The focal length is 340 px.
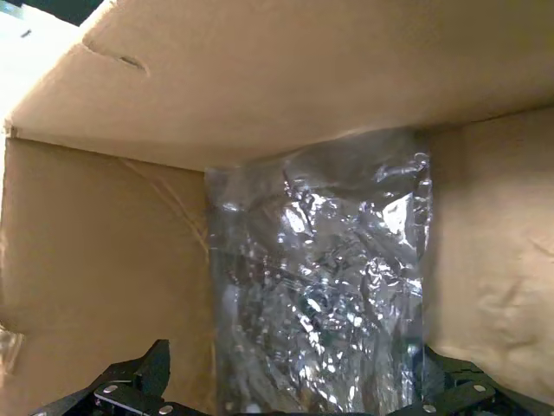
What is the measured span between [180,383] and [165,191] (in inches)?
5.30

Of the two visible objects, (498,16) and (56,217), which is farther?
(56,217)

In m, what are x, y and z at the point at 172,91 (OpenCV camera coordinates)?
(-0.042, -0.047, 0.138)

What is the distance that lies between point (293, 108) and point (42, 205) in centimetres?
14.3

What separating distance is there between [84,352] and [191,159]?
5.16 inches

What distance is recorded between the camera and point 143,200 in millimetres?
226

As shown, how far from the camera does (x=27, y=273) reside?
0.569ft

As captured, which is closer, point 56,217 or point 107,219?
point 56,217

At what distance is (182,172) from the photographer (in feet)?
0.821

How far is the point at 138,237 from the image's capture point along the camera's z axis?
0.221 metres

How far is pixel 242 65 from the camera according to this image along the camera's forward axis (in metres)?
0.120

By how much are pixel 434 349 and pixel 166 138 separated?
18.3 cm

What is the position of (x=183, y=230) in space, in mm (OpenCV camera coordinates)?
(-67, 18, 248)

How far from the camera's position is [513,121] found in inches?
6.29

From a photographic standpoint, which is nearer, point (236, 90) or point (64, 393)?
point (236, 90)

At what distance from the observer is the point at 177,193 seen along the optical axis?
24.6 centimetres

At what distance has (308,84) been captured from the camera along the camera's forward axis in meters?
0.134
